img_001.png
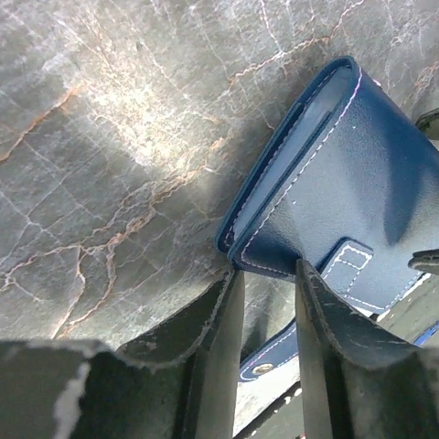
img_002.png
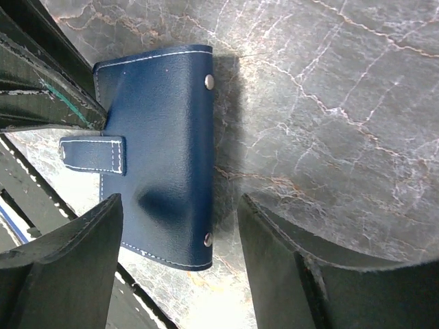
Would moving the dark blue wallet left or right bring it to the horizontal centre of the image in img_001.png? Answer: left
